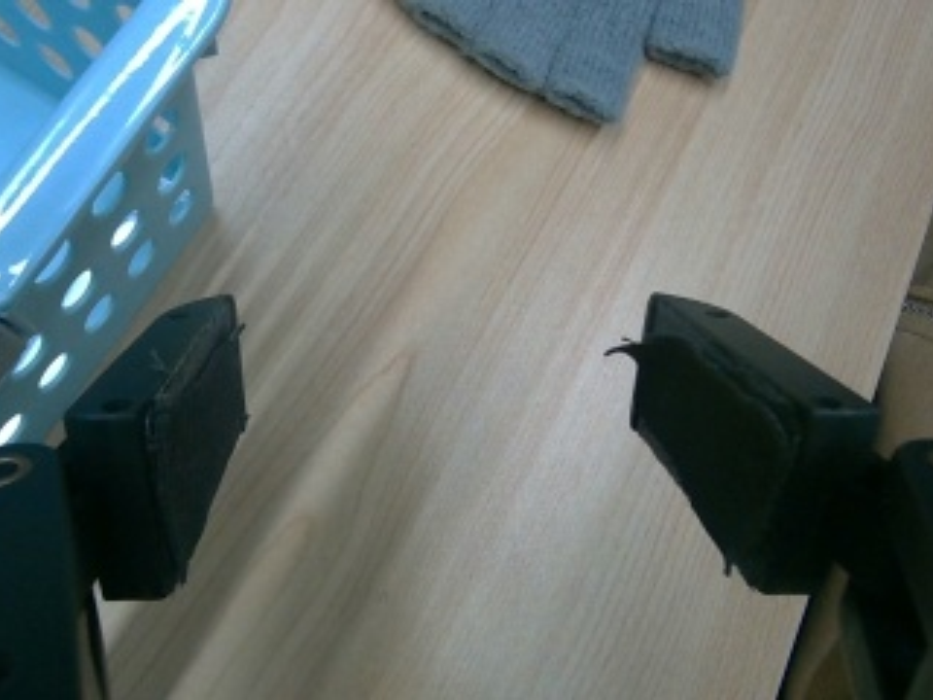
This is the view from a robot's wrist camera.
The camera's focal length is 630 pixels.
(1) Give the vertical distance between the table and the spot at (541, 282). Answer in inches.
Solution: Approx. 0.0 inches.
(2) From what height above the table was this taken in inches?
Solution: Approx. 6.3 inches.
